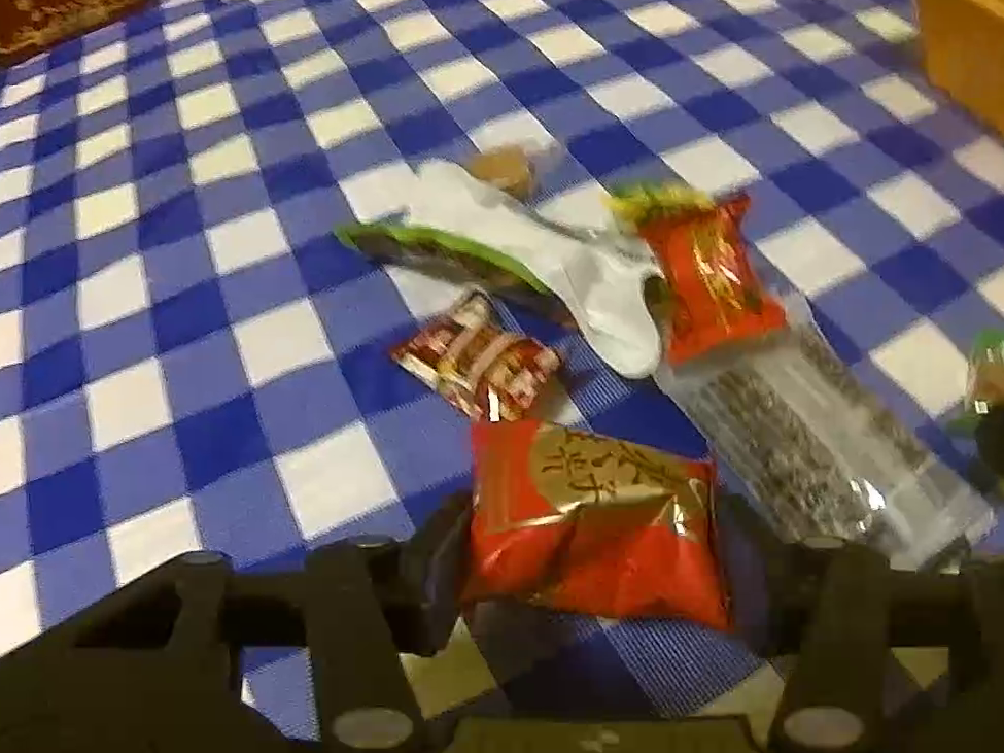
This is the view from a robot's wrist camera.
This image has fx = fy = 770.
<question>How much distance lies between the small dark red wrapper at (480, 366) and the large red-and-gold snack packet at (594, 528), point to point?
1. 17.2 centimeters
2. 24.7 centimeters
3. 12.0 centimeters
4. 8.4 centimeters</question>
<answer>4.</answer>
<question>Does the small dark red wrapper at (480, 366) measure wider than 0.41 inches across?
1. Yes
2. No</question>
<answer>1.</answer>
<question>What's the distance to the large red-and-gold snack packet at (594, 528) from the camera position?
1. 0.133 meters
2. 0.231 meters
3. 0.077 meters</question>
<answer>1.</answer>
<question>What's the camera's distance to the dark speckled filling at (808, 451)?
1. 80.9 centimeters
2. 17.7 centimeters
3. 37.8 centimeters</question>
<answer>2.</answer>
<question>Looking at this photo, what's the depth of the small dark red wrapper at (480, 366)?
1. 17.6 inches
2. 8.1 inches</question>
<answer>2.</answer>
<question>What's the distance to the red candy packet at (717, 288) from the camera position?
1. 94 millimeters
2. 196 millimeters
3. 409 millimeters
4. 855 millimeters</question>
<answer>2.</answer>
